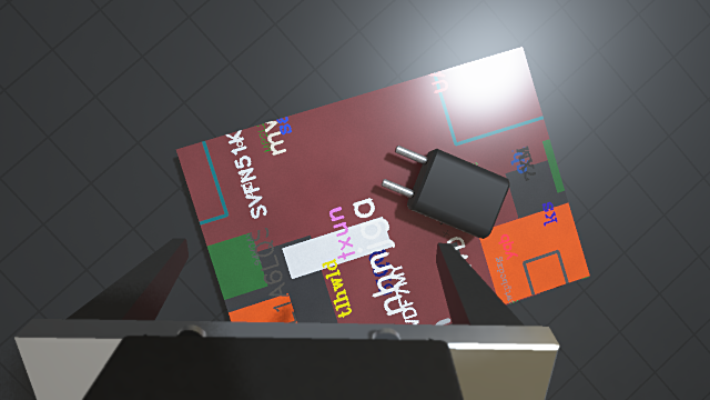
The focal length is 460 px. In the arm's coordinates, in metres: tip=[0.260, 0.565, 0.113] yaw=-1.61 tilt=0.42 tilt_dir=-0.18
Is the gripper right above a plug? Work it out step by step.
Plug: at (454, 191)
Going straight down, the gripper lands at: (316, 223)
Gap right in the image ~ 0.070 m
Gap up in the image ~ 0.018 m
Image right, in the arm's axes = (cos(yaw), sin(yaw)) = (cos(-1.61), sin(-1.61)) = (-0.039, -0.999)
Image up, in the arm's axes = (-sin(yaw), cos(yaw)) = (0.999, -0.039)
Move = gap right * image right + gap up * image up = 0.070 * (-0.039, -0.999) + 0.018 * (0.999, -0.039) = (0.015, -0.071) m
Goal = tip + move = (0.260, 0.565) + (0.015, -0.071) = (0.275, 0.494) m
Distance to move = sqrt(0.015**2 + (-0.071)**2) = 0.073 m
Lined up (within 0.02 m)? 0.073 >= 0.02, so no
